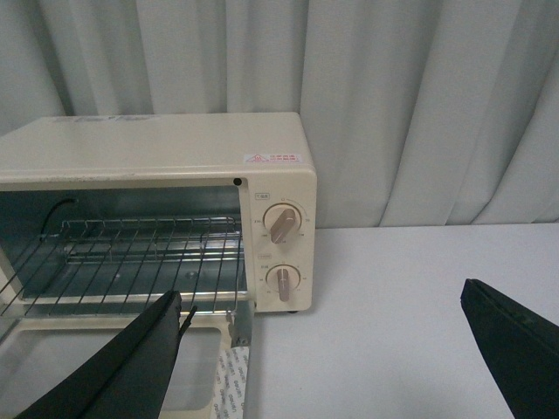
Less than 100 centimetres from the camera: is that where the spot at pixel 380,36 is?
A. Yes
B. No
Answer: A. Yes
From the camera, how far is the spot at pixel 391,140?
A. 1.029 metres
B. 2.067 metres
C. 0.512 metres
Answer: C. 0.512 metres
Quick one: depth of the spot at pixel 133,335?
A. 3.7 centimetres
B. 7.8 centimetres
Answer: B. 7.8 centimetres
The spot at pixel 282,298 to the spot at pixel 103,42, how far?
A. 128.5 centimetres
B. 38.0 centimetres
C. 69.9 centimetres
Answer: B. 38.0 centimetres
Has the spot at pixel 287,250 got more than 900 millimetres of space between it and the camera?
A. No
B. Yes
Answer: A. No
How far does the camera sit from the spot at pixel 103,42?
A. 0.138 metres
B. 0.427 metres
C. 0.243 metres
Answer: B. 0.427 metres
